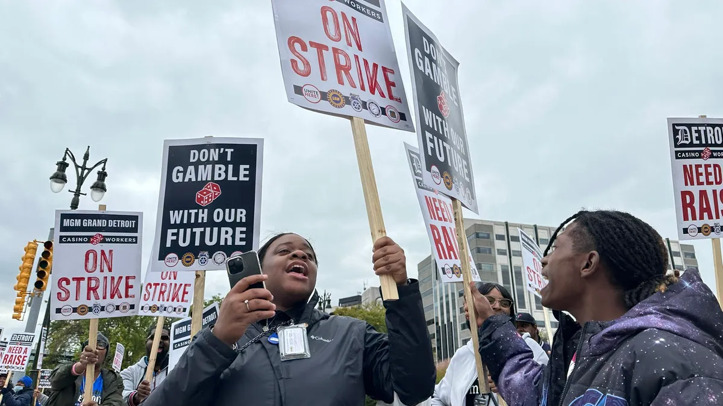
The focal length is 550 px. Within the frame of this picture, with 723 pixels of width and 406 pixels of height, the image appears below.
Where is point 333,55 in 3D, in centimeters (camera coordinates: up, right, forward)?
(81, -15, 299)

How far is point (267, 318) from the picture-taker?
7.57ft

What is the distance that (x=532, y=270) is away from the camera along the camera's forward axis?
8453mm

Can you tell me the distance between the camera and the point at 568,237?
2.30 meters

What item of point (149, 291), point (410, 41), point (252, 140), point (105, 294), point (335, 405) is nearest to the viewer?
point (335, 405)

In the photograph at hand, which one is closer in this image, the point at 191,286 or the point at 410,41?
the point at 410,41

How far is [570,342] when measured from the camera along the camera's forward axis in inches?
92.7

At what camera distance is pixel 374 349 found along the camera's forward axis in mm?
2473

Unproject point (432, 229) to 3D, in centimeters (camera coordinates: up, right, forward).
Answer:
(-25, 67, 514)

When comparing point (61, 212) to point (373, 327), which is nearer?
point (373, 327)

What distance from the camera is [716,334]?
170 centimetres

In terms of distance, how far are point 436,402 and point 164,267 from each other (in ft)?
8.77

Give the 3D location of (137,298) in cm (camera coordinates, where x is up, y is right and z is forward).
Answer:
(-107, -252, 612)

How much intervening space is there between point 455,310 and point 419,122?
7895 cm

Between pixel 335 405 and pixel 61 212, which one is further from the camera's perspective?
pixel 61 212

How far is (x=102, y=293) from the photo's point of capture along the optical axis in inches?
233

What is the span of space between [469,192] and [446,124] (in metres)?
0.52

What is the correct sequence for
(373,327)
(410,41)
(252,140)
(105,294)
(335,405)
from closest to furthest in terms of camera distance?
(335,405) < (373,327) < (410,41) < (252,140) < (105,294)

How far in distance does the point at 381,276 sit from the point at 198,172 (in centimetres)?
314

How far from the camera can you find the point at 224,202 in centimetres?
486

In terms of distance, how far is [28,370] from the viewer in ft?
81.0

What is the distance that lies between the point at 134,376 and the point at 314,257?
6254mm

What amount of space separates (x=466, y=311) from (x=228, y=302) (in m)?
1.54
